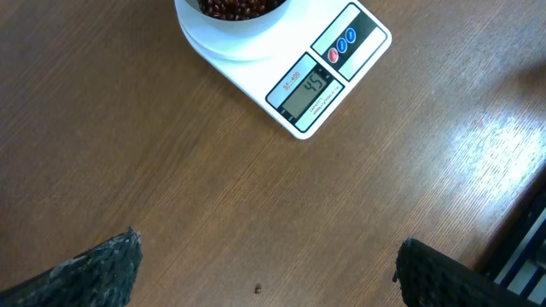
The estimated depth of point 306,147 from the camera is 30.2 cm.
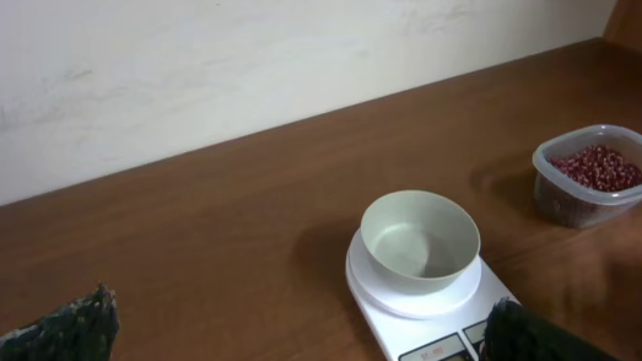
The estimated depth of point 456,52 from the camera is 80.2 cm.
